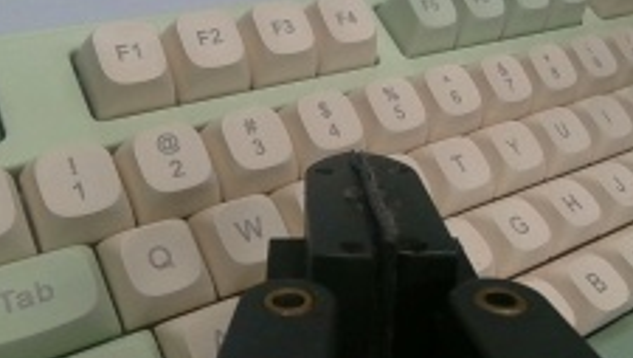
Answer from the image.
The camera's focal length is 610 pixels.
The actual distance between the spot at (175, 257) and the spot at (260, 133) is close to 33 millimeters.
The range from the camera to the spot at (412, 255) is 75 millimeters.
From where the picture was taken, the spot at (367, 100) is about 145 millimeters away.
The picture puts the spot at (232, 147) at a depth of 126 millimeters.
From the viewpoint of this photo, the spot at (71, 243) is 111 millimeters away.
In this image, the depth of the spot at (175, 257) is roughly 112 millimeters.
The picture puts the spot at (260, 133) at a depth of 130 millimeters.
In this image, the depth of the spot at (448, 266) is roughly 75 millimeters.
